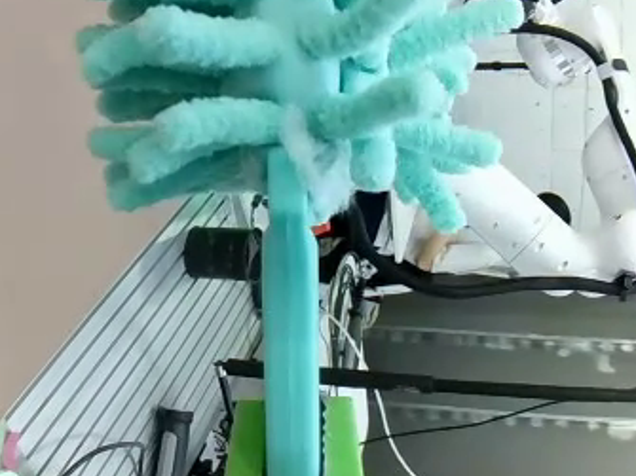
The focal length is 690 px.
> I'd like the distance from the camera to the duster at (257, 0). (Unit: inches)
4 in
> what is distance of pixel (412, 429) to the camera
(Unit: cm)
340 cm
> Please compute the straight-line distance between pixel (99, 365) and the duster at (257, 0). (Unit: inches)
29 in
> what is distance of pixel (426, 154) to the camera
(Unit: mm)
127 mm
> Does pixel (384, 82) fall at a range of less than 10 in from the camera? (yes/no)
Yes
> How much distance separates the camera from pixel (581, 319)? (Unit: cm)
392 cm
